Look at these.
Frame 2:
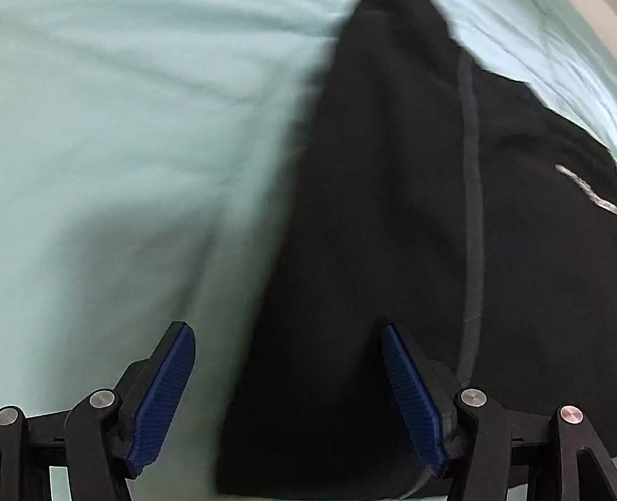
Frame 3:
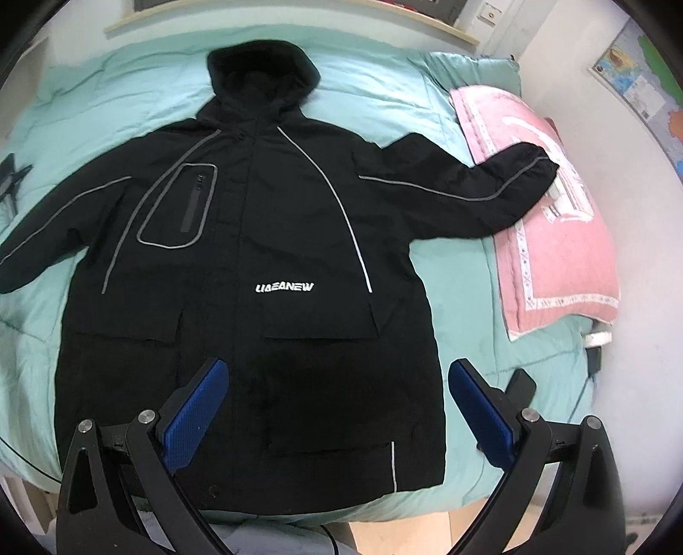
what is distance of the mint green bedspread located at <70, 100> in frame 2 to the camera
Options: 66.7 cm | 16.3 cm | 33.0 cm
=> 16.3 cm
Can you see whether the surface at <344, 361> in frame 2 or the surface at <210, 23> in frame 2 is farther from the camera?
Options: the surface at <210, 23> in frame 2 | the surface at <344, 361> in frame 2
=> the surface at <210, 23> in frame 2
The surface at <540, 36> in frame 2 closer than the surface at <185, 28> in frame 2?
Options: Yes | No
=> No
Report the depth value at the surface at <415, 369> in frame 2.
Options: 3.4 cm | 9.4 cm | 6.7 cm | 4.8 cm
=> 9.4 cm
